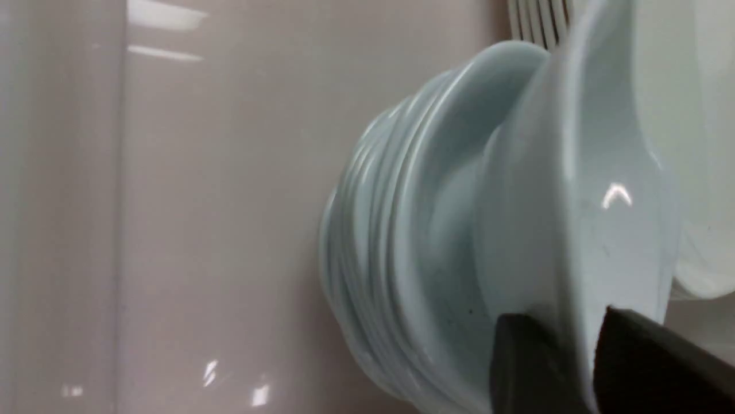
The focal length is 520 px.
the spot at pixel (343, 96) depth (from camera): 230 millimetres
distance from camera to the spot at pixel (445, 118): 142 millimetres
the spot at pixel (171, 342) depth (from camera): 186 millimetres
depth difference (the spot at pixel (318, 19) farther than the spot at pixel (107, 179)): 45 millimetres
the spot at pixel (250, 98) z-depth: 209 millimetres
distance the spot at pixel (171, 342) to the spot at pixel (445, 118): 125 millimetres
